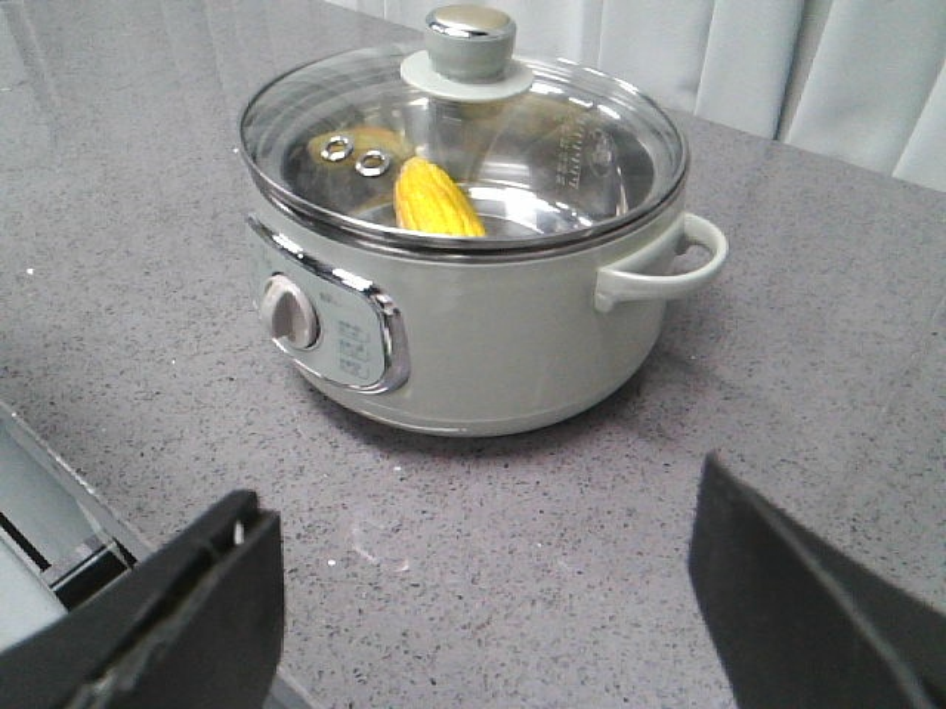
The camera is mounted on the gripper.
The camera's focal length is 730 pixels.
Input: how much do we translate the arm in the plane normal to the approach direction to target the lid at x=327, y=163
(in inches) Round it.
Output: 4in to the left; 1in up
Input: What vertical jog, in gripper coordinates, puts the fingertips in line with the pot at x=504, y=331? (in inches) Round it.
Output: 2in down
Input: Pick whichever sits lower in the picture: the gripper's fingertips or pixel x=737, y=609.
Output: pixel x=737, y=609
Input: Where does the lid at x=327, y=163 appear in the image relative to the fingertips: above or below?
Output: above
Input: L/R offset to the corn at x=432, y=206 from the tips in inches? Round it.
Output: 1in to the left
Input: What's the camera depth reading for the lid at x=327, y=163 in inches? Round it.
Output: 17in
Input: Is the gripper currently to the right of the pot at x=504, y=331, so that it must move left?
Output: no
